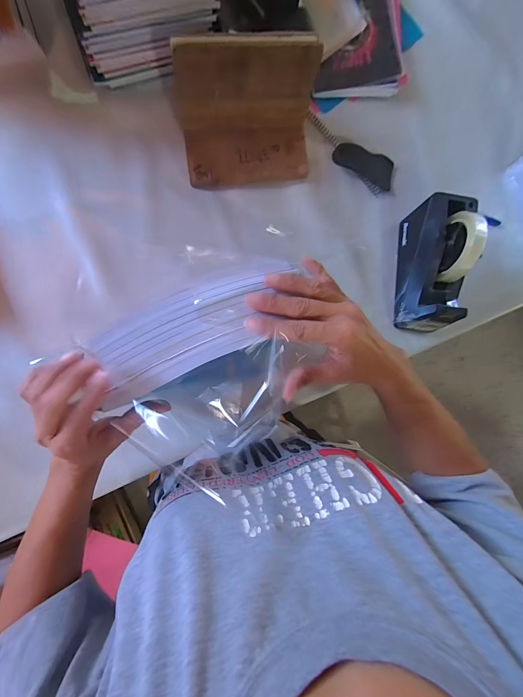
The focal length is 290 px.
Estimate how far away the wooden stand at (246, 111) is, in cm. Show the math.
Opposite edges: (246, 34), (246, 186)
True size ≈ 23.6 cm
Apparent size = 186 − 34 = 152 px
Distance = focal length × true size / apparent size = 290 × 23.6 / 152 = 45.0 cm
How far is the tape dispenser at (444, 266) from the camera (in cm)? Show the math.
Opposite edges: (460, 195), (410, 331)
True size ≈ 23.6 cm
Apparent size = √((460 − 410)² + (331 − 195)²) = 145 px
Distance = focal length × true size / apparent size = 290 × 23.6 / 145 = 47.2 cm
